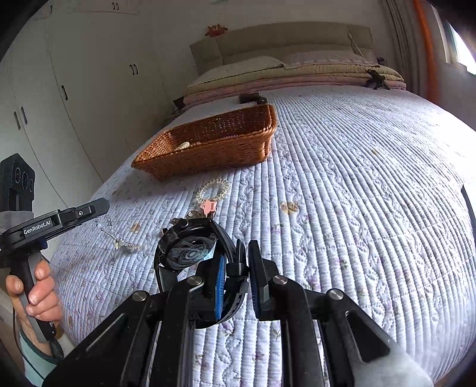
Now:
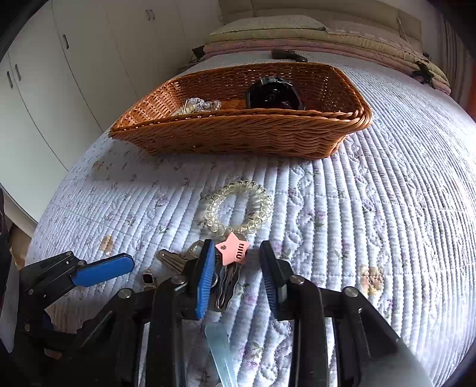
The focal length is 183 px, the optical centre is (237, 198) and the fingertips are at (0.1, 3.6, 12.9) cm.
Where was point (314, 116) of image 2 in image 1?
[241, 137]
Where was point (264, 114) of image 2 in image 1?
[219, 141]
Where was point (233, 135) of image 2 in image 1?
[207, 157]
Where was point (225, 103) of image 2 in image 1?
[203, 144]
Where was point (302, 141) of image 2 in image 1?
[242, 153]
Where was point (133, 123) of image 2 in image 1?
[145, 159]
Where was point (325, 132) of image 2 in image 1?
[250, 144]
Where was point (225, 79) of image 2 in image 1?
[202, 127]
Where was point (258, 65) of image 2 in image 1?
[221, 115]
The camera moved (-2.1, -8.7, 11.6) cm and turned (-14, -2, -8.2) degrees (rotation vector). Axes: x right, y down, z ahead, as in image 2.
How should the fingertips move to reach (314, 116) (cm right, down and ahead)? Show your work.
In image 1: (241, 137)
Lens distortion: too large to triangulate
Estimated depth ≈ 10.9 cm
Right of the camera ≈ 5.3 cm
Down from the camera ≈ -5.6 cm
From the fingertips = (right, down, depth) - fingertips = (5.3, -5.6, 10.9) - (0.1, 3.6, 12.9) = (5.2, -9.2, -2.0) cm
Would the fingertips close on that exact spot? no
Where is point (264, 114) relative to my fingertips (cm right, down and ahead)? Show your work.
In image 1: (219, 141)
Lens distortion: too large to triangulate
Estimated depth ≈ 12.1 cm
Right of the camera ≈ 1.9 cm
Down from the camera ≈ -6.0 cm
From the fingertips = (right, down, depth) - fingertips = (1.9, -6.0, 12.1) - (0.1, 3.6, 12.9) = (1.8, -9.6, -0.8) cm
Would the fingertips close on that exact spot? no
